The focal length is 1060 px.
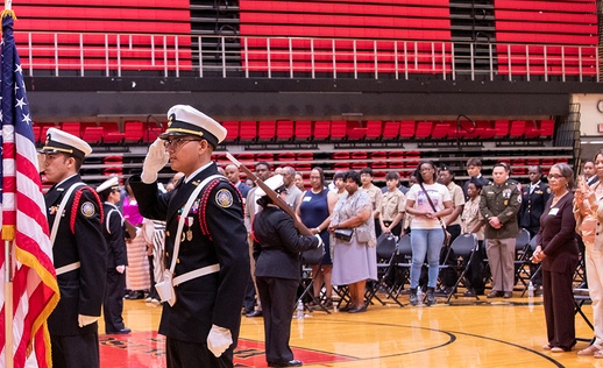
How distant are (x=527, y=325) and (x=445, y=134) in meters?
10.3

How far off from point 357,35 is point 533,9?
14.9ft

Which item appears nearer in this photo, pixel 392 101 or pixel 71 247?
pixel 71 247

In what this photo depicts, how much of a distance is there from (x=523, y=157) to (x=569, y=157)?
1.13 m

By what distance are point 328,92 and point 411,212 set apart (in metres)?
7.10

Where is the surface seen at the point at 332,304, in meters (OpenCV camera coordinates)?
(0.37, 1.43, 12.66)

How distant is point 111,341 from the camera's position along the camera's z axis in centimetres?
1006

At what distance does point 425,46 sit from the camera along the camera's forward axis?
73.1 feet

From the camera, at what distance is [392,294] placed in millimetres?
13572

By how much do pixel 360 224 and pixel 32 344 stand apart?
25.8 feet

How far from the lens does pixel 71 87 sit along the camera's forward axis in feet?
55.5

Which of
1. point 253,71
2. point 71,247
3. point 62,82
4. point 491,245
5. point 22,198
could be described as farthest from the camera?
point 253,71

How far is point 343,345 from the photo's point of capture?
9607mm

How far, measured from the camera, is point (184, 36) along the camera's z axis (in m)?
19.1

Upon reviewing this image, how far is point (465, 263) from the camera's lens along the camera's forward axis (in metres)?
14.0

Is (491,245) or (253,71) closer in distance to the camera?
(491,245)

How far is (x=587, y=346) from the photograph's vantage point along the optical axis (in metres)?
9.22

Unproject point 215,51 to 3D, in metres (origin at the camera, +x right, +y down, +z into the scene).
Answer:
(-1.59, -2.45, 19.80)

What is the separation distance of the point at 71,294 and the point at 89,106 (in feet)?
39.7

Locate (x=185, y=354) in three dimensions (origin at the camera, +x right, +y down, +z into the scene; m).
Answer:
(-0.47, 0.69, 4.26)

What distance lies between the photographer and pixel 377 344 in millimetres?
9632

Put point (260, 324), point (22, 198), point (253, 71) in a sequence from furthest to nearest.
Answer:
point (253, 71)
point (260, 324)
point (22, 198)

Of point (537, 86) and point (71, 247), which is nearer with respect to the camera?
point (71, 247)
